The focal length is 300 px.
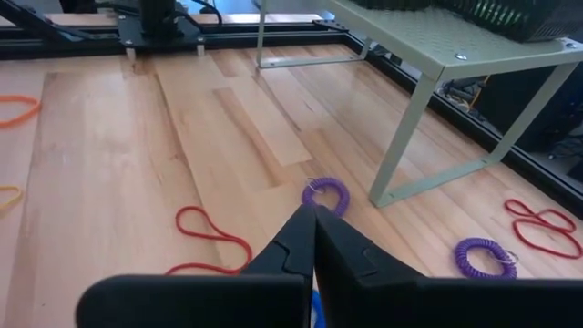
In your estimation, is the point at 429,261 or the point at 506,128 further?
the point at 506,128

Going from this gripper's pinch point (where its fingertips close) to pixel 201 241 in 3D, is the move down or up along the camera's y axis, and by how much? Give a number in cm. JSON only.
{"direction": "down", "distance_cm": 4.5}

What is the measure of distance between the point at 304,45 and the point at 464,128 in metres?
0.336

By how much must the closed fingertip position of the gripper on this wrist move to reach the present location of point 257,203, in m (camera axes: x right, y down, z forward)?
(-0.041, 0.018, 0.175)

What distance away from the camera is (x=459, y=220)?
30.7 centimetres

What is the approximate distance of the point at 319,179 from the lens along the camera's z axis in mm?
310

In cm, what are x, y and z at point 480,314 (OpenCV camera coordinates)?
(2.3, 1.8, 3.4)

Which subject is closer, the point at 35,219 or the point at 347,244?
the point at 347,244

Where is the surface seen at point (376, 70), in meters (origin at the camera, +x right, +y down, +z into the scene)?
(0.167, -0.180, 0.558)

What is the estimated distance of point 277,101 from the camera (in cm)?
42.5

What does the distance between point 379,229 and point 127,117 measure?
311 mm

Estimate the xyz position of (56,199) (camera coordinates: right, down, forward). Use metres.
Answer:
(-0.202, 0.030, 0.255)

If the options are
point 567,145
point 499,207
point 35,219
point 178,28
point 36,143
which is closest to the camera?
point 35,219

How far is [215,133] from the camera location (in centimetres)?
35.3

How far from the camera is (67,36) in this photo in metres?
0.422

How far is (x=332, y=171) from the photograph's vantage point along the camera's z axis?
0.334 metres

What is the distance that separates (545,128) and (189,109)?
226.5 centimetres

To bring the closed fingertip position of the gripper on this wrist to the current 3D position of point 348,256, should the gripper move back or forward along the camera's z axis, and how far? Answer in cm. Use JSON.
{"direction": "back", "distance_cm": 4.2}

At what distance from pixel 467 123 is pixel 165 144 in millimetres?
415

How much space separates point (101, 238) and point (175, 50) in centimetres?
35.1

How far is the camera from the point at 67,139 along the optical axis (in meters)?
0.309

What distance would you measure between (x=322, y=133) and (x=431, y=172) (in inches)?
5.56

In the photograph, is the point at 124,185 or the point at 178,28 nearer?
the point at 124,185

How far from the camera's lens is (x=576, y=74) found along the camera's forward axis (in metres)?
1.651

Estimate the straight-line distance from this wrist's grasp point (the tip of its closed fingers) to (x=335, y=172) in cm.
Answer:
22.8

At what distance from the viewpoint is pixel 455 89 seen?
8.083 feet

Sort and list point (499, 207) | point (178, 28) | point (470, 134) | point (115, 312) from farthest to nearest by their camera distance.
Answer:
point (178, 28)
point (470, 134)
point (499, 207)
point (115, 312)
